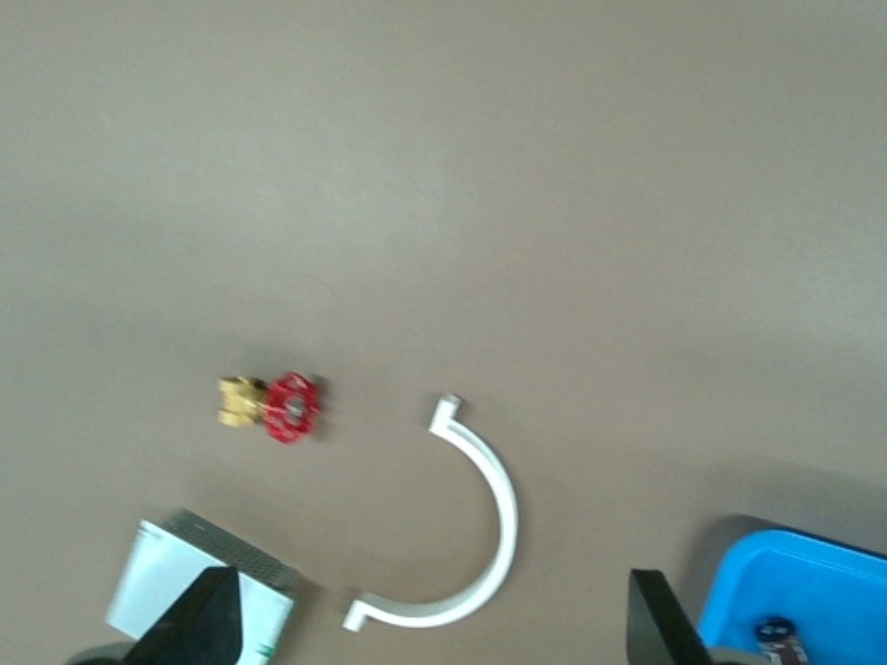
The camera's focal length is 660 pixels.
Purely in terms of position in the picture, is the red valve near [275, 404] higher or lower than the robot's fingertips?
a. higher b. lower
a
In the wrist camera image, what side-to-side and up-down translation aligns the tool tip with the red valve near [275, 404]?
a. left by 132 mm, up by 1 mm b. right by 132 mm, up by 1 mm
a
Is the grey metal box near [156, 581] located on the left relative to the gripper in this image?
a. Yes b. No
a
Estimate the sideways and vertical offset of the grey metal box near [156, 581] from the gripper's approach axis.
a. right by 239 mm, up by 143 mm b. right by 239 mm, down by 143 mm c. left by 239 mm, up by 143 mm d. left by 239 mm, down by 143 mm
d
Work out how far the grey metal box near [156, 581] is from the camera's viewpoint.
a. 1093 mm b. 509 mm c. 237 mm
b
